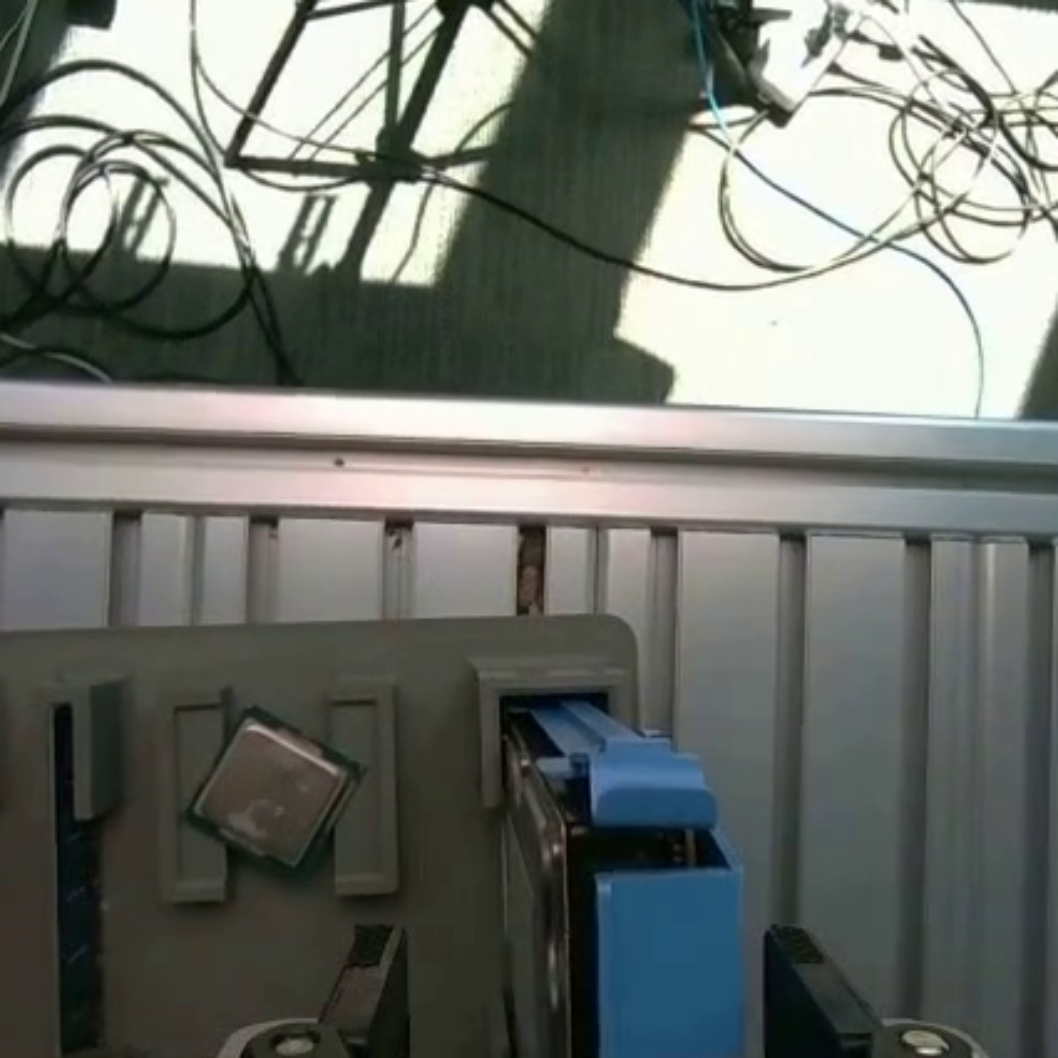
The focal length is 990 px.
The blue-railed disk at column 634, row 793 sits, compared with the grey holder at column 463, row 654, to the right in the photo.
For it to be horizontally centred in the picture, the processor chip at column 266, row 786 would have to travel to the right.
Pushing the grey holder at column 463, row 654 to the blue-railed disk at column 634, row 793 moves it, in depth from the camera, closer
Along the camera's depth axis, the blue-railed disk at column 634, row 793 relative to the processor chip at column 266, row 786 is closer.
